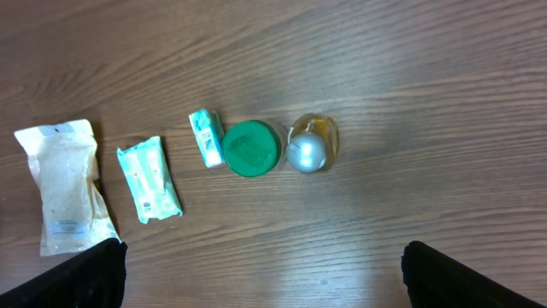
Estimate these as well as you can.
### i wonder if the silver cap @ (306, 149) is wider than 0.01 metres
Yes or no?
yes

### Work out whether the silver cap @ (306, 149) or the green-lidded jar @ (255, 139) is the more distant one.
the green-lidded jar

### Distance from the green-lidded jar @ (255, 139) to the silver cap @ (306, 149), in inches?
~4.3 inches

